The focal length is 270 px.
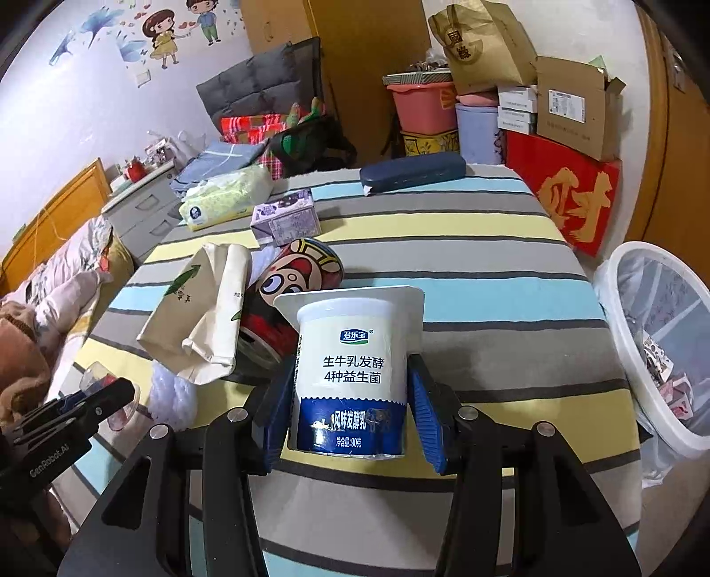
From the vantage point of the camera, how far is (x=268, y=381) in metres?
0.17

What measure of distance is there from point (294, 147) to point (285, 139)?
1.56 inches

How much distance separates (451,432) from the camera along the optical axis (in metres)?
0.07

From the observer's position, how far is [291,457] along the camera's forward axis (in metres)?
0.13

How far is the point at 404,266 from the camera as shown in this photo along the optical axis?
0.730 feet

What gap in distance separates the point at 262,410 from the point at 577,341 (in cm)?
19.2

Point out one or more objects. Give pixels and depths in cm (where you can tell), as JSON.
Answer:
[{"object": "white mesh bin", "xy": [661, 346]}, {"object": "red cartoon can", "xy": [301, 270], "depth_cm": 17.2}]

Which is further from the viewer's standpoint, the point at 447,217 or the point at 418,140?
the point at 418,140

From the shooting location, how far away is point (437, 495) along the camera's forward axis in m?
0.10

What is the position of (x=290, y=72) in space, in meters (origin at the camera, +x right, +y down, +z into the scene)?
(-0.166, -0.641, 0.580)

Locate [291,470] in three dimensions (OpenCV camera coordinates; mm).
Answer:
(-31, 96, 125)

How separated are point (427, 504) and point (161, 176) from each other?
4.165 feet

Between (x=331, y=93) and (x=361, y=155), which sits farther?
(x=361, y=155)

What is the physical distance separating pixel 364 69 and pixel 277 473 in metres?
1.11

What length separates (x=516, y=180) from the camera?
30.1 cm

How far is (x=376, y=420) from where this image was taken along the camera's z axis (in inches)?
3.30

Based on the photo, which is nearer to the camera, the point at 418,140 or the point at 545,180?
the point at 545,180

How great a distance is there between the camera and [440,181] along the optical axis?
32.4 centimetres
